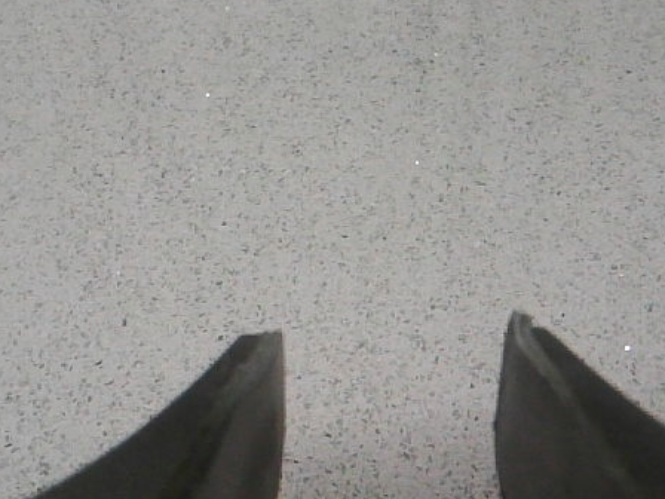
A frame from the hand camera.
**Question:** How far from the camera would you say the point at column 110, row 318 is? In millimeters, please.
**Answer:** 370 mm

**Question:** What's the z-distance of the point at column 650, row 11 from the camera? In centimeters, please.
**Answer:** 43.9 cm

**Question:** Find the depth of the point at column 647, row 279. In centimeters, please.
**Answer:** 35.0 cm

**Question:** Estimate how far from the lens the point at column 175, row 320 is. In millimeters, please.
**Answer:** 366 mm

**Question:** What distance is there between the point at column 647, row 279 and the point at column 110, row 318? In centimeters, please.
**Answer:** 26.4 cm

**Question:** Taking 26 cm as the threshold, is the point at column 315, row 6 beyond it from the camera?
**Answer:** Yes

